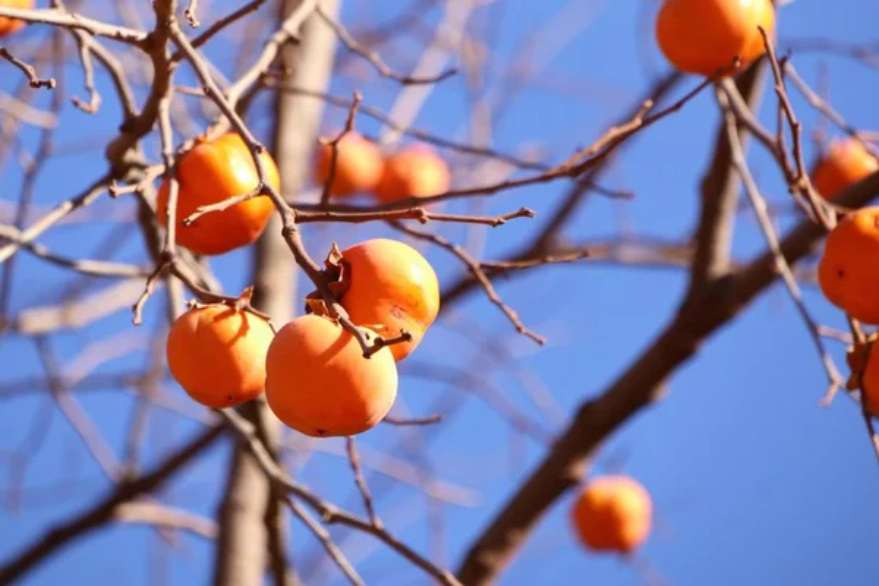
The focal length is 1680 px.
- checking depth order, the spot at (701, 16) or the persimmon calyx at (333, 283) nearer the camera?
- It's the persimmon calyx at (333, 283).
- How much distance separates the camera from the spot at (693, 59), in inches?
- I'd say 46.4 inches.
- How far is the ripe persimmon at (327, 378) located from the persimmon calyx at (333, 283), in inches?
- It comes to 2.8 inches.
- i need the depth for the ripe persimmon at (327, 378)
I need it in inches.
- It's 34.0 inches away.
- Tell me the distance between the spot at (701, 16) and the spot at (219, 352). I need it in inches.
- The distance is about 17.6 inches.
- Need depth of the spot at (219, 352) from the camera. I need it in inches.
- 36.4 inches, roughly.
- Is the camera more than 30 inches away from the spot at (383, 262)?
- yes
